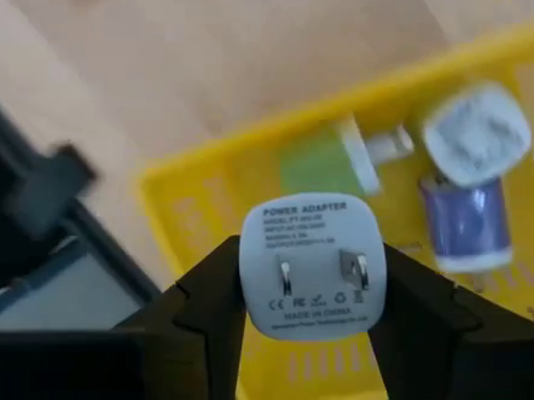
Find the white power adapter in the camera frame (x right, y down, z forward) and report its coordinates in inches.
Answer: 0.4, 0.5, 3.2
